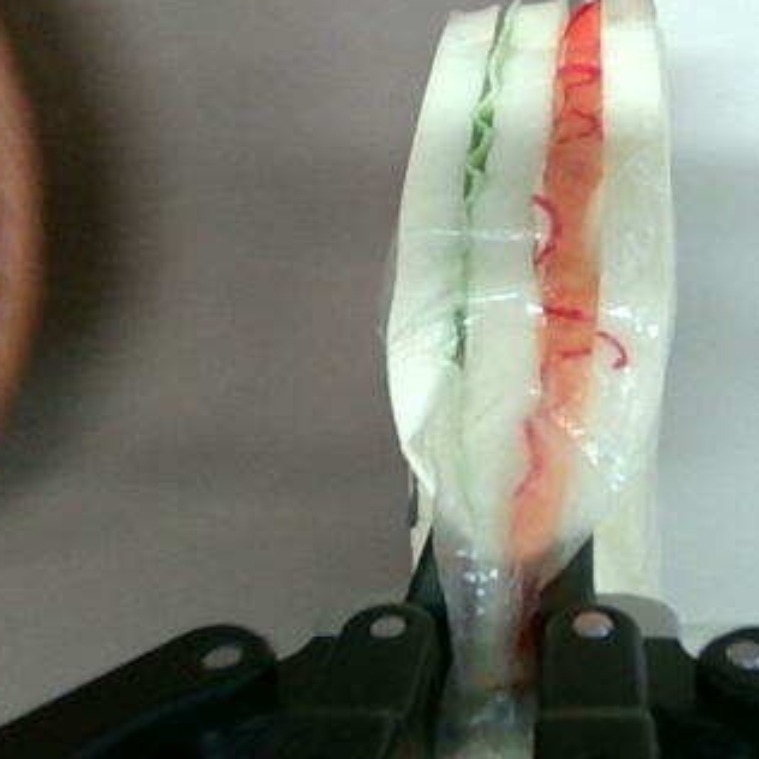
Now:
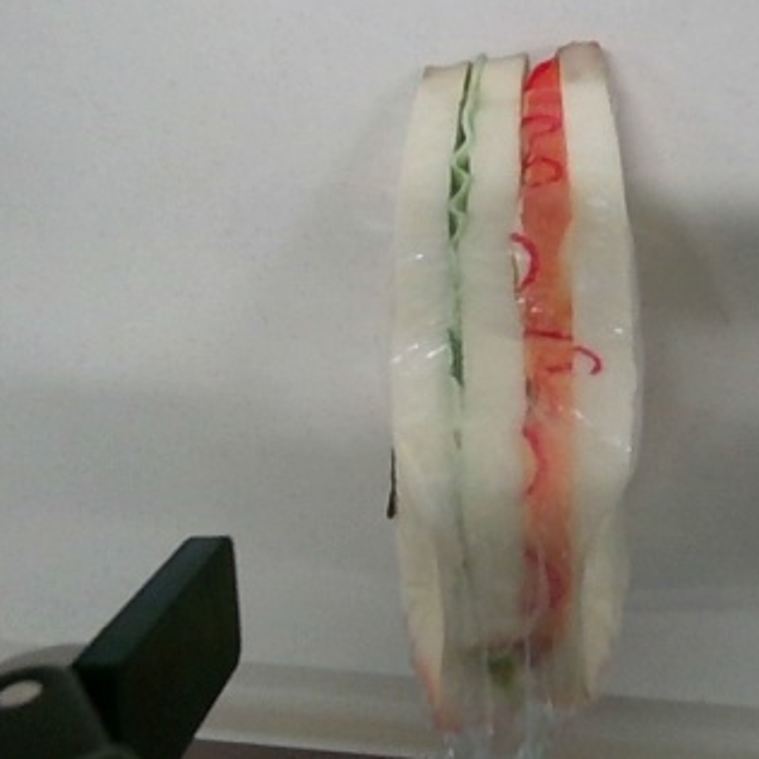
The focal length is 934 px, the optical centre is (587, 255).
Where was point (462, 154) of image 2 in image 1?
moved
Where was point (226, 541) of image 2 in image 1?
on the gripper
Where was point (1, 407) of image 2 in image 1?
[668, 445]
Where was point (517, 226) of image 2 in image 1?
moved
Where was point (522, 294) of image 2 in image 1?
moved
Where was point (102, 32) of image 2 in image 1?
out of view
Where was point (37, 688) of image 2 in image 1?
on the gripper
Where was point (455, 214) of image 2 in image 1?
moved
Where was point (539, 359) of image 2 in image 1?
moved
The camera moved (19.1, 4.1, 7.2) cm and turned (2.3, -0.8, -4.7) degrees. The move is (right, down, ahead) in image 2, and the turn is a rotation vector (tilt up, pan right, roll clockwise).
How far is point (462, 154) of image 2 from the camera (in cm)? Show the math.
In image 1: it moved, so can't triangulate
Depth ~ 21.6 cm
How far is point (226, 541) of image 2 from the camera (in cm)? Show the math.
In image 1: it moves with the camera, so can't triangulate
Depth ~ 14.7 cm
